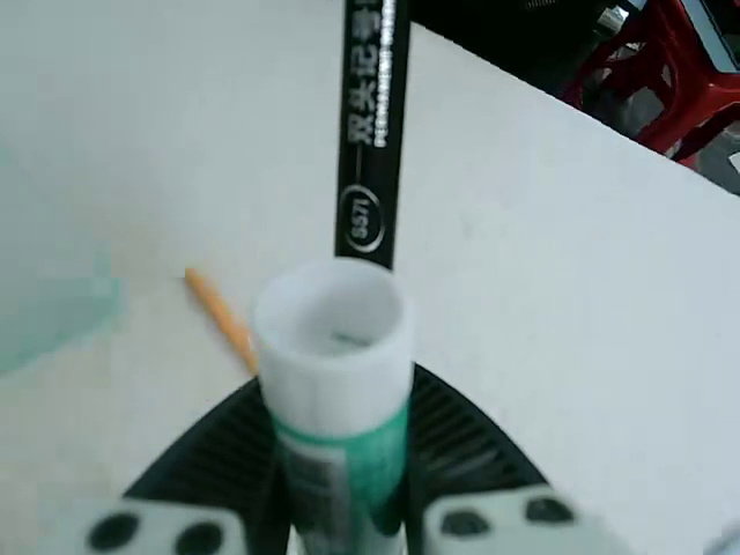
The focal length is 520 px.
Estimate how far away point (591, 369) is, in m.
0.355
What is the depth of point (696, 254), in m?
0.404
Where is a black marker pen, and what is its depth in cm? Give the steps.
Location: (371, 117)
Edge pixels: (340, 132), (401, 134)
Span in pixels = sqrt((401 - 340)^2 + (134 - 132)^2) = 61 px
Real span ≈ 1.2 cm
Depth = focal length * real span / span in pixels = 520 * 1.2 / 61 = 10.2 cm
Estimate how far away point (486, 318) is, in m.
0.350
